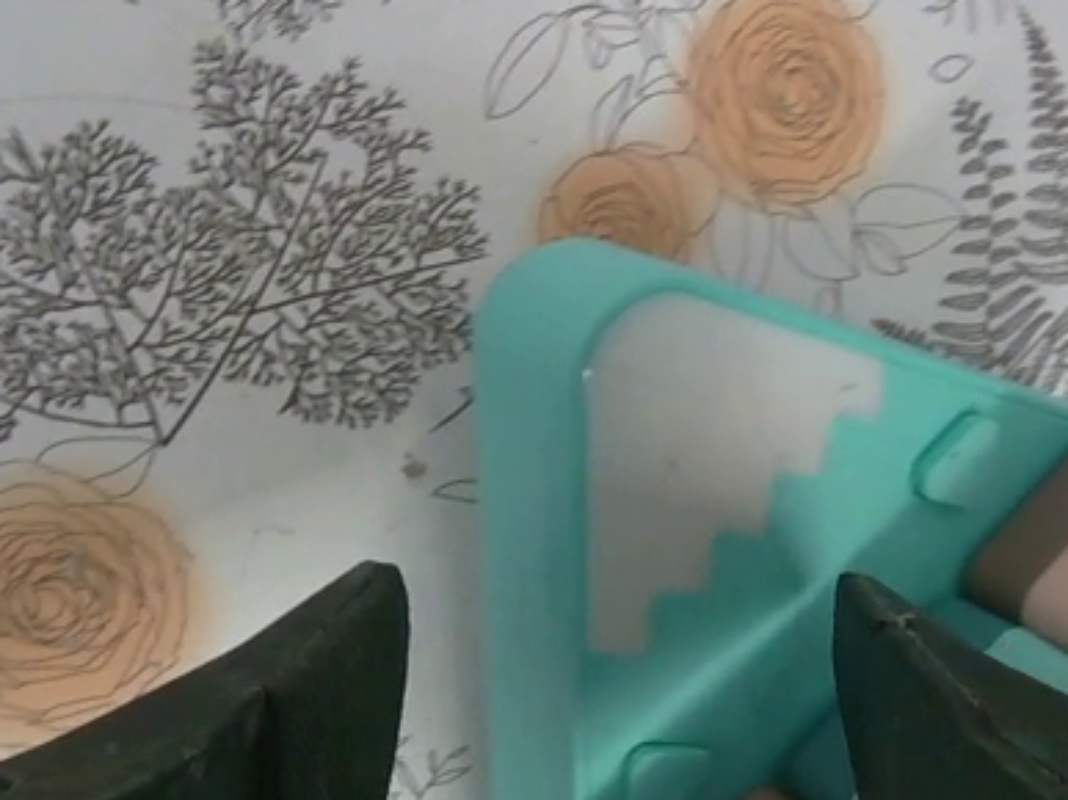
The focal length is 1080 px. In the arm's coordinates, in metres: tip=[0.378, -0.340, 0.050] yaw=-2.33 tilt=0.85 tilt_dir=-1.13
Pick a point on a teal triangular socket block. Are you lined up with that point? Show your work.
Teal triangular socket block: at (688, 539)
Spot straight below the gripper: (616, 590)
Offset right in the image ≈ 0.007 m
Offset up in the image ≈ 0.008 m
Image right, in the arm's axes = (cos(yaw), sin(yaw)) = (cos(-2.33), sin(-2.33)) = (-0.688, -0.725)
Image up, in the arm's axes = (-sin(yaw), cos(yaw)) = (0.725, -0.688)
Move = offset right × image right + offset up × image up = 0.007 × (-0.688, -0.725) + 0.008 × (0.725, -0.688) = (0.001, -0.011) m
Target = tip + move = (0.378, -0.340) + (0.001, -0.011) = (0.379, -0.351) m
Length of the move = √(0.001² + (-0.011)²) = 0.011 m
Lined up (within 0.02 m)? 0.011 < 0.02, so yes
